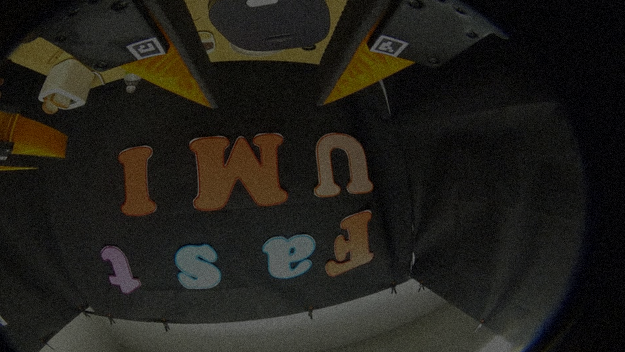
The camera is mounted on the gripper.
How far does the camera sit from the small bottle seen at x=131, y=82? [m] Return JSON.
{"value_m": 0.393}

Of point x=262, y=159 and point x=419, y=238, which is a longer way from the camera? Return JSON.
{"value": "point x=419, y=238"}

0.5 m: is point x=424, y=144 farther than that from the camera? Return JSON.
{"value": true}

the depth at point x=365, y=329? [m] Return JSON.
{"value_m": 1.196}

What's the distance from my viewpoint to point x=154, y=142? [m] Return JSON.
{"value_m": 0.615}

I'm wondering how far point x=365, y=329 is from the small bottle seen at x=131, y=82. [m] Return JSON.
{"value_m": 2.071}

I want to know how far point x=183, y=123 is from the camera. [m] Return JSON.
{"value_m": 0.663}

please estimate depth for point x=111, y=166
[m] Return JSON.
{"value_m": 0.538}

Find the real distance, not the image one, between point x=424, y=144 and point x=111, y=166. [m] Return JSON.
{"value_m": 1.389}

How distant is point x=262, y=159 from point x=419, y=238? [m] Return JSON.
{"value_m": 1.014}

